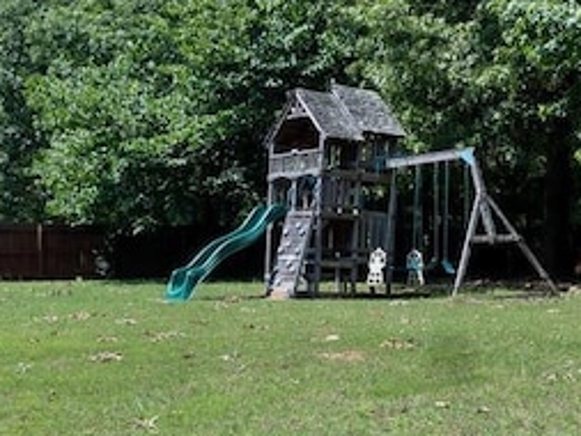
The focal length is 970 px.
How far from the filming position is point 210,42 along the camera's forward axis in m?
23.9

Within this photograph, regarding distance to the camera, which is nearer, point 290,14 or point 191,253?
point 290,14

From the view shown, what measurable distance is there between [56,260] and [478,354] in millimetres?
20692

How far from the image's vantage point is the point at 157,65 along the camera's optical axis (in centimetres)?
2525

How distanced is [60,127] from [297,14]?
7044mm

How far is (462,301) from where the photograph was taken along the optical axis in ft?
52.5

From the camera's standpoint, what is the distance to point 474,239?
17.4 metres

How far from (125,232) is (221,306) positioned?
13.1 m

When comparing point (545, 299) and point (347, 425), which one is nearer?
point (347, 425)

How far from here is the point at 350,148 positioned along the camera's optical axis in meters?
19.2

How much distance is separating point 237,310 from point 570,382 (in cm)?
767

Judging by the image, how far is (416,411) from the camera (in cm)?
662

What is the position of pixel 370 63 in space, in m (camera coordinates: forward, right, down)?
(20.65, 1.71, -3.27)

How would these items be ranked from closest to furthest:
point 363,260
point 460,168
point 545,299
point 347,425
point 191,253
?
point 347,425, point 545,299, point 363,260, point 460,168, point 191,253

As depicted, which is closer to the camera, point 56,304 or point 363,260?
point 56,304

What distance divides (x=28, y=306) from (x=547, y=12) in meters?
9.30

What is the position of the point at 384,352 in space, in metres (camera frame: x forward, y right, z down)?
(9.51, 0.93, 1.32)

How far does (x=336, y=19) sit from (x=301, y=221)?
21.6 feet

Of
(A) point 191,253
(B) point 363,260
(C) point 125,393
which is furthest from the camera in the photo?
(A) point 191,253

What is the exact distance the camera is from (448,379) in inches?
309

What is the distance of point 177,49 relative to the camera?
24868 millimetres

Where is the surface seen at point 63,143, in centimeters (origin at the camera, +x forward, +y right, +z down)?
(2529, -577, -189)

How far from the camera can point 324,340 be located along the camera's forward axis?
10.5 metres
